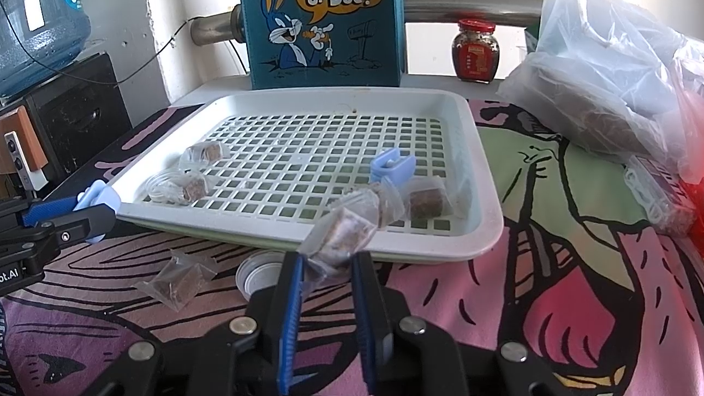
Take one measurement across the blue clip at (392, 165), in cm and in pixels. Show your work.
Real size ≈ 3.6 cm
Edges: (370, 163), (415, 169)
Size in the image = √((415 − 370)² + (169 − 163)²) = 45 px
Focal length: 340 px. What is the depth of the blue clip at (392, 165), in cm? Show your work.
Depth = focal length × real size / size in the image = 340 × 3.6 / 45 = 27.2 cm
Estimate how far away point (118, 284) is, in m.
0.204
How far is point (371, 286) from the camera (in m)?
0.096
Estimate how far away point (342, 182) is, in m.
0.270
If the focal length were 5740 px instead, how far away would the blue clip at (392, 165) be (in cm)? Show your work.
Depth = focal length × real size / size in the image = 5740 × 3.6 / 45 = 459.2 cm
